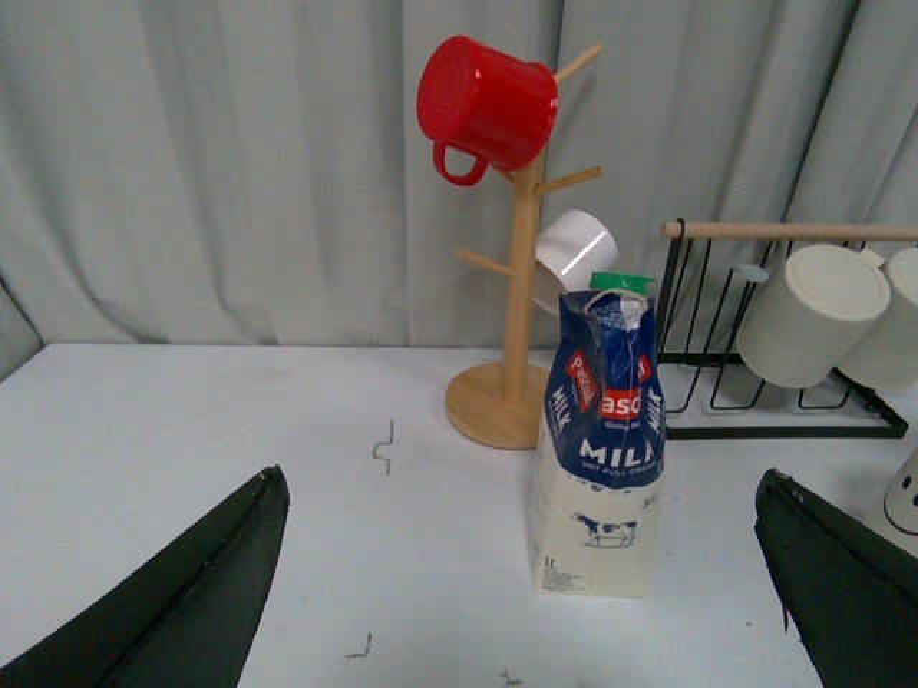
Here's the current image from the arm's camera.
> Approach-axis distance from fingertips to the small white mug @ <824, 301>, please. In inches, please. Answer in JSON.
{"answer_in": 12}
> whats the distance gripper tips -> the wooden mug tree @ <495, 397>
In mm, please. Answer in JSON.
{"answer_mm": 434}
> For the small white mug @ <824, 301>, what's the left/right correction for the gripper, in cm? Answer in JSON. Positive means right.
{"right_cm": 26}
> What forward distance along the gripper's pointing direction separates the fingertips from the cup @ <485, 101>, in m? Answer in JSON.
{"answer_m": 0.30}
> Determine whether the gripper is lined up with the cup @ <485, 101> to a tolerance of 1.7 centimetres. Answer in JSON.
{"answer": false}
